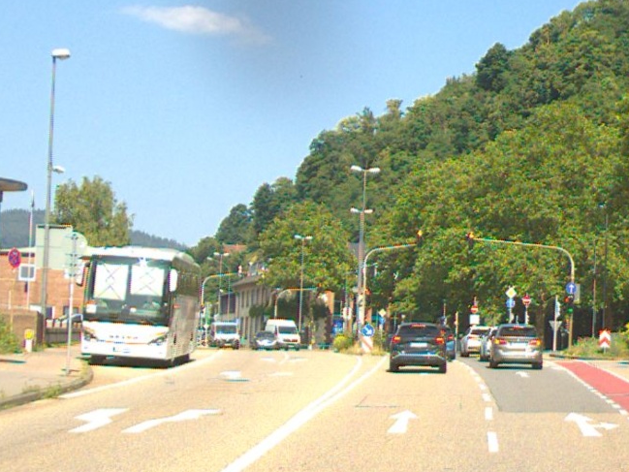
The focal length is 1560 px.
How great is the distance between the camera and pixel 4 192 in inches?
1557

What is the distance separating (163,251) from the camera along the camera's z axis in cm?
5406

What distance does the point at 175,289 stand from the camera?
4786cm

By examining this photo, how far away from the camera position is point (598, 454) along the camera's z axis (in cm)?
1776

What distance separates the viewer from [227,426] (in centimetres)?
2249

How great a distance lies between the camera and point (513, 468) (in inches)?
640

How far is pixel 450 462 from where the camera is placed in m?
16.8

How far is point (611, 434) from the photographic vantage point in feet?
68.9
